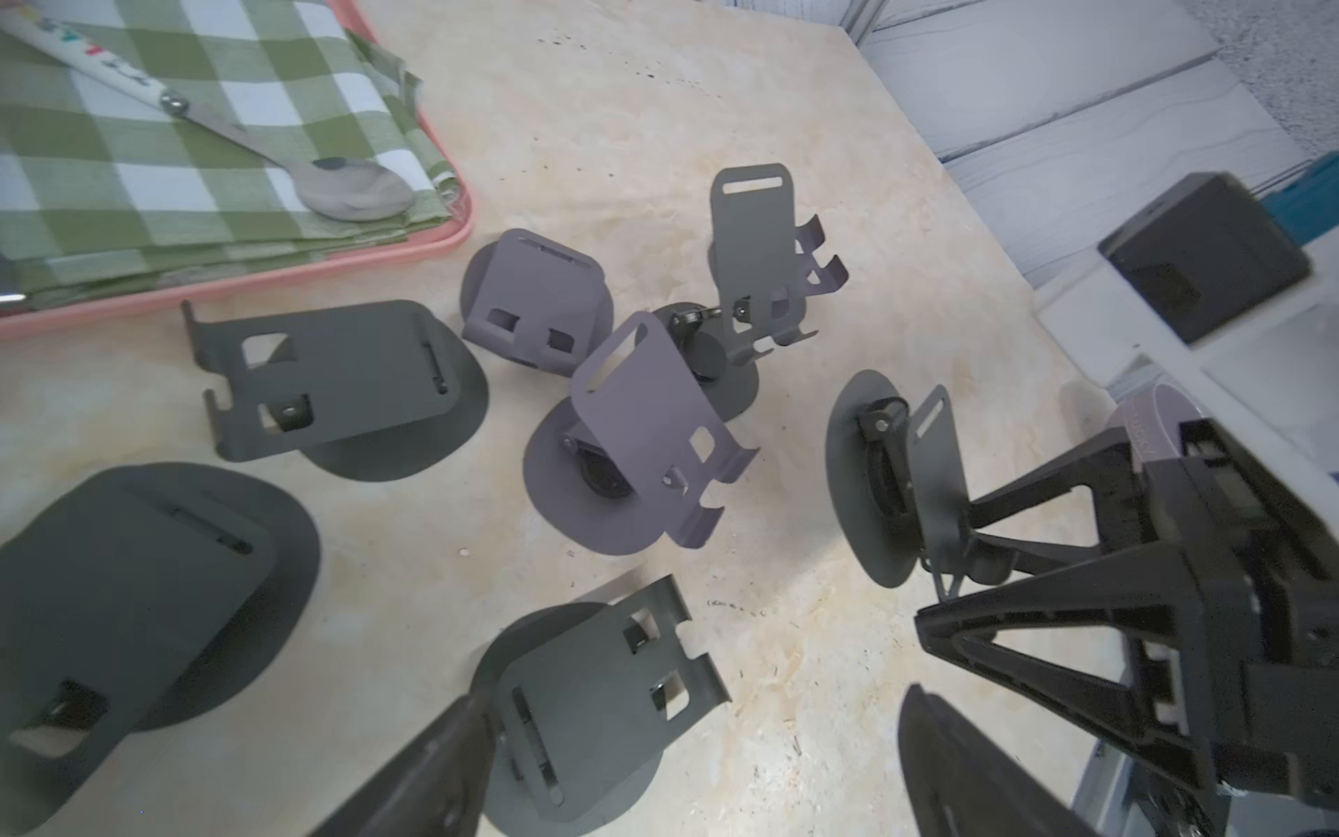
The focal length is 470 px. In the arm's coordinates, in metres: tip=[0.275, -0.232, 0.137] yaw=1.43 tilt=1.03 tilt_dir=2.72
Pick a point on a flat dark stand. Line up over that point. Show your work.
Flat dark stand: at (333, 377)
Going straight down, the gripper lands at: (570, 712)
Offset right in the picture ≈ -0.110 m
Offset up in the picture ≈ 0.111 m
Picture right, in the arm's axes = (cos(yaw), sin(yaw)) = (cos(1.43), sin(1.43)) = (0.140, 0.990)
Picture up, in the arm's axes = (-sin(yaw), cos(yaw)) = (-0.990, 0.140)
Move = offset right * picture right + offset up * picture up = -0.110 * (0.140, 0.990) + 0.111 * (-0.990, 0.140) = (-0.125, -0.093) m
Target = tip + move = (0.275, -0.232) + (-0.125, -0.093) = (0.150, -0.325) m
Distance to move = sqrt((-0.125)^2 + (-0.093)^2) = 0.156 m
Lined up before the move (within 0.02 m)? 0.156 >= 0.02, so no
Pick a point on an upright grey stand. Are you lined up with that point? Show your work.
Upright grey stand: at (753, 247)
Going straight down, the gripper lands at: (570, 712)
Offset right in the picture ≈ 0.052 m
Offset up in the picture ≈ 0.188 m
Picture right, in the arm's axes = (cos(yaw), sin(yaw)) = (cos(1.43), sin(1.43)) = (0.140, 0.990)
Picture up, in the arm's axes = (-sin(yaw), cos(yaw)) = (-0.990, 0.140)
Move = offset right * picture right + offset up * picture up = 0.052 * (0.140, 0.990) + 0.188 * (-0.990, 0.140) = (-0.179, 0.078) m
Target = tip + move = (0.275, -0.232) + (-0.179, 0.078) = (0.096, -0.154) m
Distance to move = sqrt((-0.179)^2 + 0.078^2) = 0.195 m
Lined up (within 0.02 m)? 0.195 >= 0.02, so no
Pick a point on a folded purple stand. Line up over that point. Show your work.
Folded purple stand: at (534, 305)
Going straight down, the gripper lands at: (570, 712)
Offset right in the picture ≈ -0.040 m
Offset up in the picture ≈ 0.173 m
Picture right, in the arm's axes = (cos(yaw), sin(yaw)) = (cos(1.43), sin(1.43)) = (0.140, 0.990)
Picture up, in the arm's axes = (-sin(yaw), cos(yaw)) = (-0.990, 0.140)
Move = offset right * picture right + offset up * picture up = -0.040 * (0.140, 0.990) + 0.173 * (-0.990, 0.140) = (-0.177, -0.015) m
Target = tip + move = (0.275, -0.232) + (-0.177, -0.015) = (0.098, -0.247) m
Distance to move = sqrt((-0.177)^2 + (-0.015)^2) = 0.178 m
Lined up before the move (within 0.02 m)? 0.178 >= 0.02, so no
